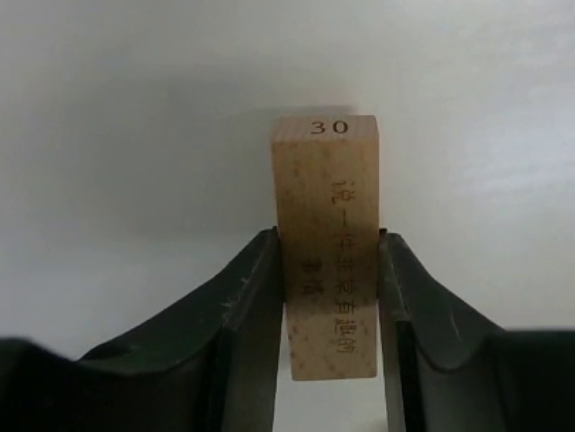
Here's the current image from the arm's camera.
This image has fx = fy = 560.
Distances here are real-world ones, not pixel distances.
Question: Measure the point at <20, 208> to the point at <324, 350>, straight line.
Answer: 9.4 centimeters.

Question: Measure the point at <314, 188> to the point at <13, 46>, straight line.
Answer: 8.5 centimeters.

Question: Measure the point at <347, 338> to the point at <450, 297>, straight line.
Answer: 5.8 centimeters.

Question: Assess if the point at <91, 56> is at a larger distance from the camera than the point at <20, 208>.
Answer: No.

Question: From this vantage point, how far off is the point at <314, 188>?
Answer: 12.5 centimeters.

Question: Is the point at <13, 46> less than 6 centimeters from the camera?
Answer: No.

